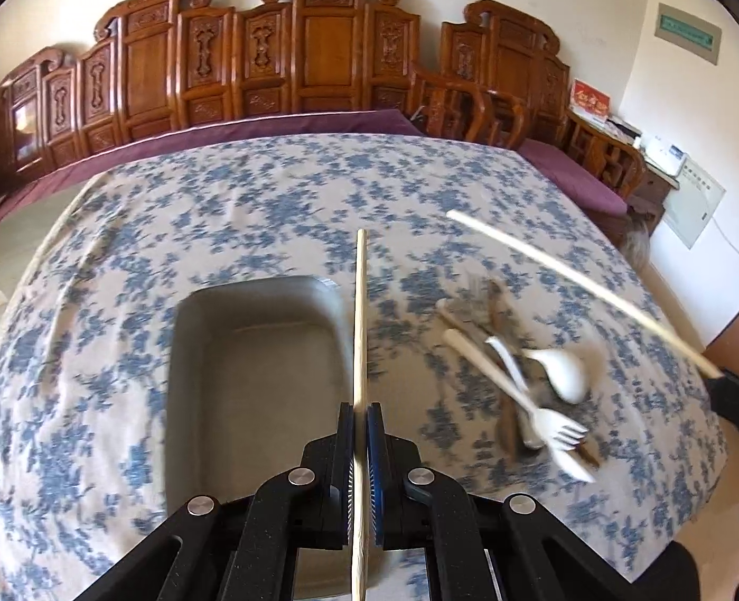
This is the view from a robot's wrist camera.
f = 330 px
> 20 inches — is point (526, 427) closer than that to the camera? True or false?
true
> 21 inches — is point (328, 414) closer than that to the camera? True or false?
true
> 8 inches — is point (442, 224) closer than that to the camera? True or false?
false
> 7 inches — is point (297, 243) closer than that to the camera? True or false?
false
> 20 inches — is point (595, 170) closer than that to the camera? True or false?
false
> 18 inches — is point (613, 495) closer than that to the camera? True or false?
true
